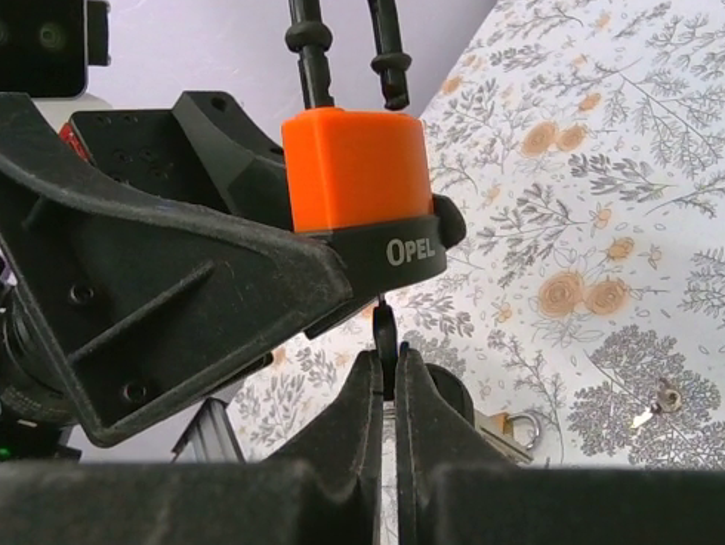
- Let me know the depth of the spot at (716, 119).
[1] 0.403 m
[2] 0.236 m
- [1] 0.403 m
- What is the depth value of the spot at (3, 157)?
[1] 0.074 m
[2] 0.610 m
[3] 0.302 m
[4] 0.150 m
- [4] 0.150 m
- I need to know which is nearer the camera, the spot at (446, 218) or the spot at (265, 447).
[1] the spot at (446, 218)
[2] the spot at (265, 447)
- [1] the spot at (446, 218)
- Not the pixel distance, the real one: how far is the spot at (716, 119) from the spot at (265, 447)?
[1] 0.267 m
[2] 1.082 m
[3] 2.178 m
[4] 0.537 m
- [4] 0.537 m
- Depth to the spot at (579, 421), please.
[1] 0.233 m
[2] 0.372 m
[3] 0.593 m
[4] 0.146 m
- [2] 0.372 m
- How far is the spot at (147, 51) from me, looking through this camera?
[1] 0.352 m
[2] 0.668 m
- [2] 0.668 m
